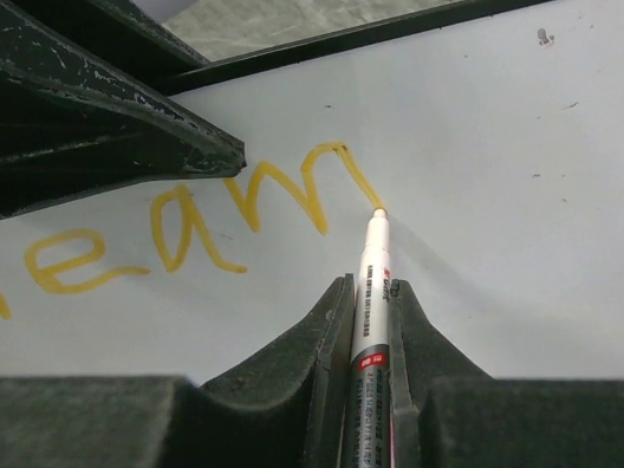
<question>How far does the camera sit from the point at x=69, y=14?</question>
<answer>5.4 in.</answer>
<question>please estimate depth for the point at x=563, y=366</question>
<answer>9.0 in.</answer>
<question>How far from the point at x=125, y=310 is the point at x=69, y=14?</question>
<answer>4.1 in.</answer>
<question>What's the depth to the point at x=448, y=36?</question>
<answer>6.0 in.</answer>
